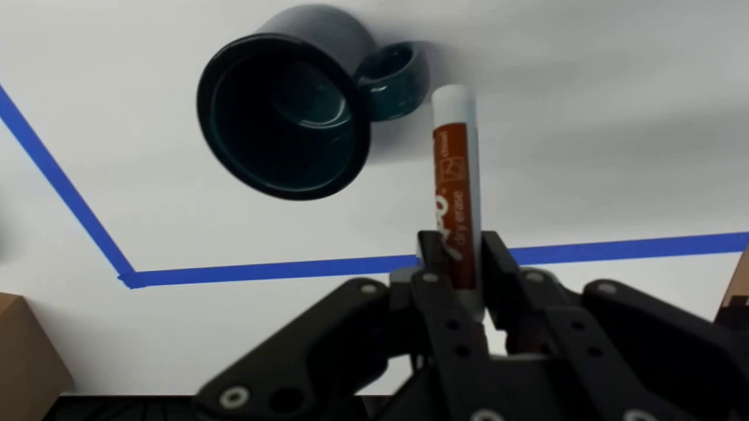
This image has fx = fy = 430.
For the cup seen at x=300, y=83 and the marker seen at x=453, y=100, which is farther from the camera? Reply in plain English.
Between the cup seen at x=300, y=83 and the marker seen at x=453, y=100, the more distant from the lens is the cup.

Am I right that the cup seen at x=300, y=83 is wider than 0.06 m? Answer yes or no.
yes

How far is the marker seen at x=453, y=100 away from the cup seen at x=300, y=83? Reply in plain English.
The direct distance between the marker seen at x=453, y=100 and the cup seen at x=300, y=83 works out to 0.184 m.

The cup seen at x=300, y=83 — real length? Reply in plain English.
Lengthwise, the cup seen at x=300, y=83 comes in at around 0.132 m.

